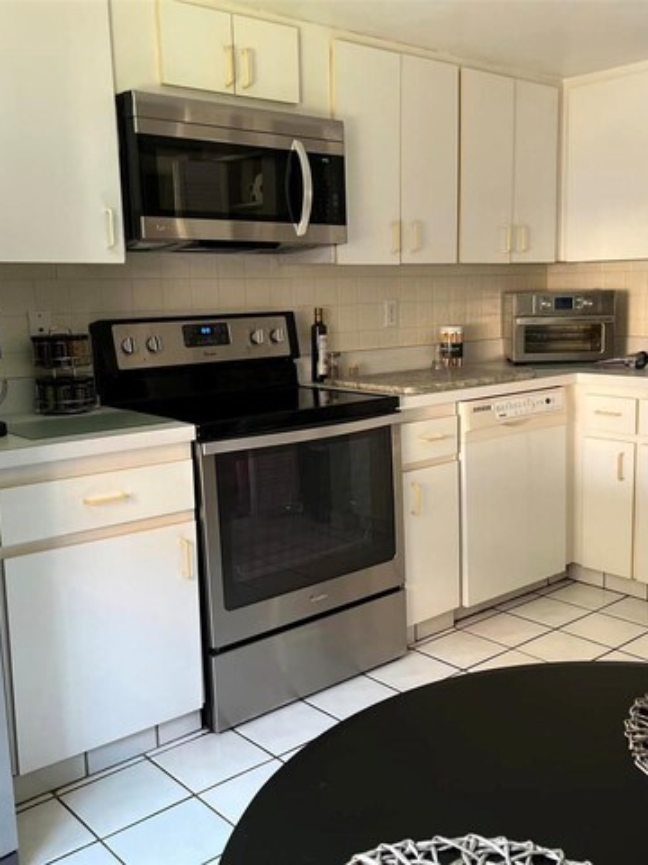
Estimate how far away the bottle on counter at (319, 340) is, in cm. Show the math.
Opposite edges: (318, 307), (321, 382)
Physical span ≈ 28.6 cm
Apparent span = √((321 - 318)² + (382 - 307)²) = 75 px
Focal length ≈ 880 px
Depth = focal length × physical span / apparent span = 880 × 28.6 / 75 = 335.6 cm
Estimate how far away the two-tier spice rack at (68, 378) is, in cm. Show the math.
Opposite edges: (64, 332), (64, 414)
Physical span ≈ 24.6 cm
Apparent span = 414 - 332 = 82 px
Depth = focal length × physical span / apparent span = 880 × 24.6 / 82 = 264.0 cm
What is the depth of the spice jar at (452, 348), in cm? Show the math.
Opposite edges: (450, 325), (450, 367)
Physical span ≈ 17.8 cm
Apparent span = 367 - 325 = 42 px
Depth = focal length × physical span / apparent span = 880 × 17.8 / 42 = 373.0 cm
